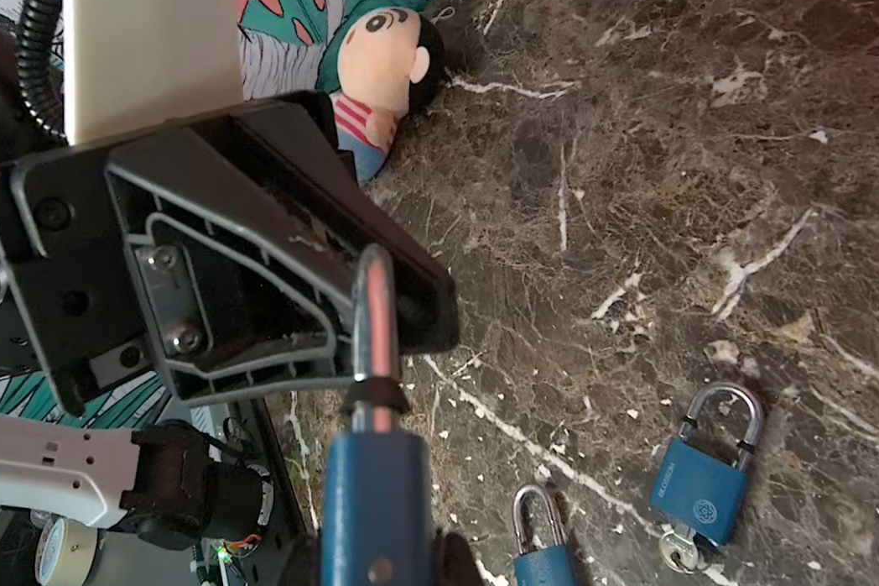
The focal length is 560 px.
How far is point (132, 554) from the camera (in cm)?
72.9
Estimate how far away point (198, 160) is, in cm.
12.8
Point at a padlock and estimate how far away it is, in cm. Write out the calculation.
Position in the image: (699, 490)
Endpoints: (686, 526), (734, 385)
Apparent span = √((734 − 686)² + (526 − 385)²) = 149 px
Real span ≈ 7.3 cm
Distance from the camera = focal length × real span / apparent span = 560 × 7.3 / 149 = 27.4 cm
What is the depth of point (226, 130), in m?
0.147
